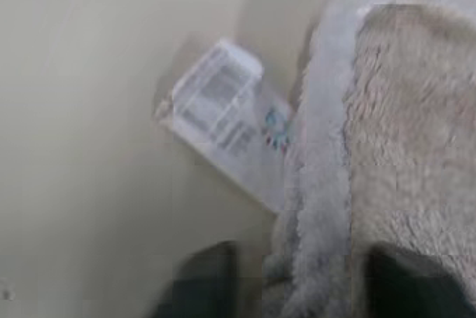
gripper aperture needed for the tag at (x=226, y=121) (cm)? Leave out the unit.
3

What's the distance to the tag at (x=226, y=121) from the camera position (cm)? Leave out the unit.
12

